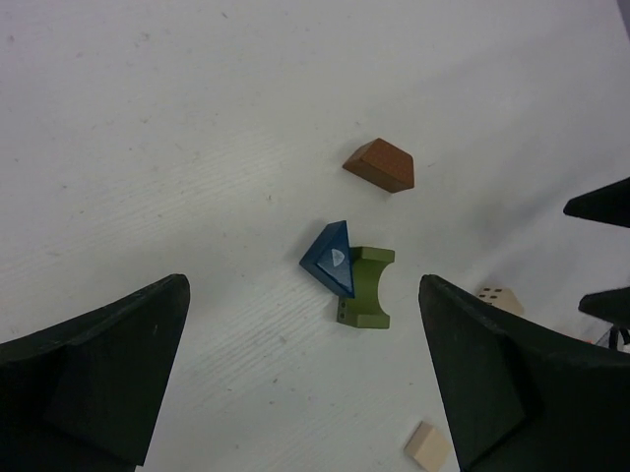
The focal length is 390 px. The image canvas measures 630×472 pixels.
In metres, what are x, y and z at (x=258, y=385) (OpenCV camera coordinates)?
(-0.045, 0.105, 0.274)

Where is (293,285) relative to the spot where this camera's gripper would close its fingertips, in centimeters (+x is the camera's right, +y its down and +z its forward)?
(-1.3, 1.1, 14.2)

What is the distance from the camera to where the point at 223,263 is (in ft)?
0.88

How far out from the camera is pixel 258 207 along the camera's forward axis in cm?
28.2

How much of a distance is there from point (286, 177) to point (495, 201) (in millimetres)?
230

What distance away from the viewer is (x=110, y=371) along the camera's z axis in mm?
96

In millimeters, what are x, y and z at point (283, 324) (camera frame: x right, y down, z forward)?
(-28, 63, 285)

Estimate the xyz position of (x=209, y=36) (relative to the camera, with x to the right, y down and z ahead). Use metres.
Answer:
(-0.081, -0.145, 0.273)

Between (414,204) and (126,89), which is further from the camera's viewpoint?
(414,204)

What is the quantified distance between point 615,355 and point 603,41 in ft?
1.98

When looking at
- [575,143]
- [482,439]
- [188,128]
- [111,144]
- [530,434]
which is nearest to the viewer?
[530,434]

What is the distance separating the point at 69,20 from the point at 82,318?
0.23 m

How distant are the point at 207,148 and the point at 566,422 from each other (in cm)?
25.6

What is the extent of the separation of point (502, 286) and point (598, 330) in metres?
0.17

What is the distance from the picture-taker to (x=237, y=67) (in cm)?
28.1

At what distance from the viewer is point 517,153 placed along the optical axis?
414mm

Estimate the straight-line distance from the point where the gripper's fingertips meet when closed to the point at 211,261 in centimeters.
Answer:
13.6

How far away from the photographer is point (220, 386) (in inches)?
10.35

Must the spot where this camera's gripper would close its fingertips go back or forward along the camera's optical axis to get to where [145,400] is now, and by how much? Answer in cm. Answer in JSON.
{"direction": "back", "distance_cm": 3.4}

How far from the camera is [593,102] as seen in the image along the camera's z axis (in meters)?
0.48

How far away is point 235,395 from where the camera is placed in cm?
26.7

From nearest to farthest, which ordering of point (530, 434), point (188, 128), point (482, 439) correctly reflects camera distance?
point (530, 434)
point (482, 439)
point (188, 128)

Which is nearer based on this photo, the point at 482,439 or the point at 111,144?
the point at 482,439

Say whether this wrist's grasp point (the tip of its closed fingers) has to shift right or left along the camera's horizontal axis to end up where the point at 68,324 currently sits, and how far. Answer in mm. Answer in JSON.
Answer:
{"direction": "left", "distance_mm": 55}

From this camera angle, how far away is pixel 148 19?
0.26 m

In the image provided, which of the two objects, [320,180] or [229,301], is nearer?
[229,301]

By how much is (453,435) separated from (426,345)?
9.26 inches
